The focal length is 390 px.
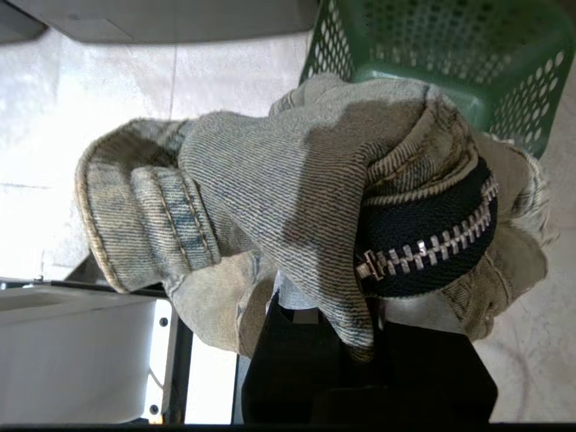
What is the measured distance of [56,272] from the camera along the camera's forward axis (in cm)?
106.4

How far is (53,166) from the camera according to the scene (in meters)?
1.082

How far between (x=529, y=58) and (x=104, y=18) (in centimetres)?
83.3

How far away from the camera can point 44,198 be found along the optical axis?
108.8 cm

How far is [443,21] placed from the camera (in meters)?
0.655

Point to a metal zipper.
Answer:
[425, 246]

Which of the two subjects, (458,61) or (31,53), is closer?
(458,61)

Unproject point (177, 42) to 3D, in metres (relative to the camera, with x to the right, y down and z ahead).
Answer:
(-0.266, -0.419, 0.960)

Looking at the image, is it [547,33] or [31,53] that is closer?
[547,33]

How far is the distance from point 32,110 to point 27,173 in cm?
17.1

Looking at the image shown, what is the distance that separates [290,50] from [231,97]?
183mm

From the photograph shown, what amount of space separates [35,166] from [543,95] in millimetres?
1194

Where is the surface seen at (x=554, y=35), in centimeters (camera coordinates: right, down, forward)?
(39.7, -26.9, 55.5)

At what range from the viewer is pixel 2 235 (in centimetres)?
111.9

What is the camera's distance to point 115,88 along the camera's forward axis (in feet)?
3.429

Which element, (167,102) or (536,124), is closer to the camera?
(536,124)

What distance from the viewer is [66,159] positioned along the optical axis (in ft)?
3.513

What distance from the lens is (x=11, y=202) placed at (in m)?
1.113
